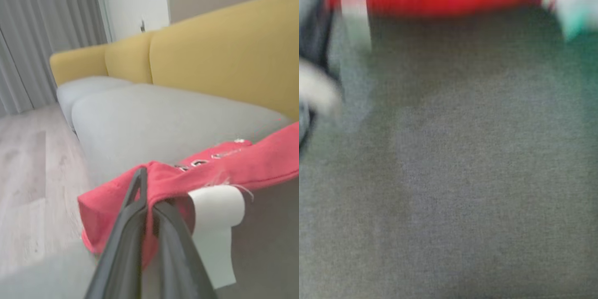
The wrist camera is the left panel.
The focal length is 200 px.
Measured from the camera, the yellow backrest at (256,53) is 0.705 meters away.
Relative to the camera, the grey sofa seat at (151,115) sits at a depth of 0.690 meters.
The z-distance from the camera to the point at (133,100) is 0.930 meters.
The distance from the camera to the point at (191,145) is 0.499 meters.
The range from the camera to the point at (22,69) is 2.956 meters.
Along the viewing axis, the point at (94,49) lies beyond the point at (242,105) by 1.734 meters.
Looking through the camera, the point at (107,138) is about 0.635 meters away.
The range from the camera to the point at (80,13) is 3.068 meters.
